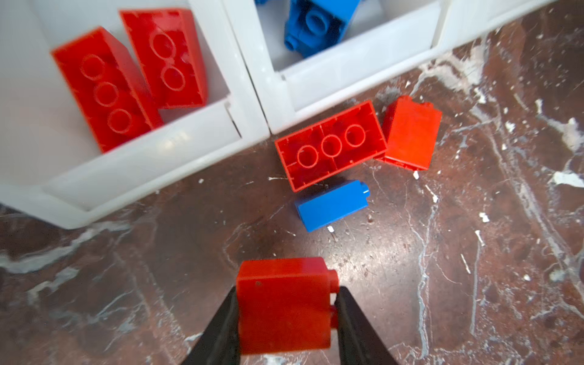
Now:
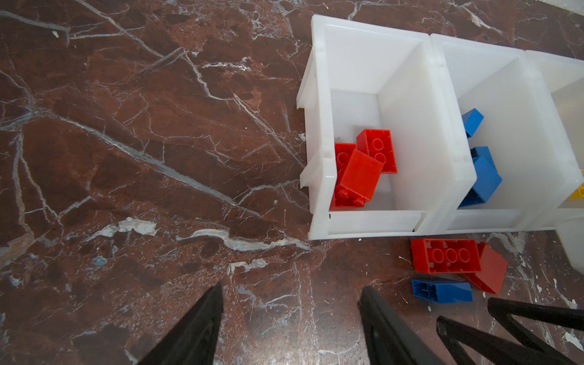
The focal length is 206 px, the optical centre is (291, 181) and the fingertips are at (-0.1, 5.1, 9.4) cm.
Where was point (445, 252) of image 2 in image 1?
[319, 146]
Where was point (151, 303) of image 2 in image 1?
out of view
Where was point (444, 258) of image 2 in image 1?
[320, 156]
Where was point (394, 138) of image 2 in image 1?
out of view
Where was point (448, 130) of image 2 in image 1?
out of view
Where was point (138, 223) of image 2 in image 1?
out of view
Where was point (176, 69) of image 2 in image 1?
out of view
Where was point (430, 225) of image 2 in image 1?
[249, 118]
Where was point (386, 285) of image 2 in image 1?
[258, 225]
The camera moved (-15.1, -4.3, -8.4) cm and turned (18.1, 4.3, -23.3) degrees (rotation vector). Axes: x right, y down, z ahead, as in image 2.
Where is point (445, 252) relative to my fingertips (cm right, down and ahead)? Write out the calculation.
In image 1: (319, 146)
Lens distortion: small
With the camera's turn undone = (319, 146) rotated by (-18.1, -4.3, 23.3) degrees = (302, 221)
Parallax in x = 302 - 445 = -143 px
Pixels from centre = 302 - 291 = 11 px
Depth = (focal length * move right - pixels from centre * move ahead) / parallax = (206 * (-15.1) - 11 * (-8.4)) / (-143) = (-3110.6 - (-92.4)) / (-143) = -3018.2 / (-143) = 21.1 cm
Right of the camera ≈ 15.9 cm
Down from the camera ≈ 6.9 cm
From the fingertips = (right, down, depth) - fingertips = (15.9, 6.9, 21.1) - (-0.1, 5.1, 9.4) = (16.0, 1.8, 11.7) cm
Between the fingers? no
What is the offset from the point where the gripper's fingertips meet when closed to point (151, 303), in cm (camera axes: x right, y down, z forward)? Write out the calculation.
In image 1: out of view, so can't triangulate
Depth ≈ 17.4 cm
Right of the camera ≈ -11.9 cm
Down from the camera ≈ 9.7 cm
From the fingertips = (right, down, depth) - fingertips = (-11.9, 9.7, 17.4) - (-0.1, 5.1, 9.4) = (-11.8, 4.6, 8.0) cm
Between the fingers? no
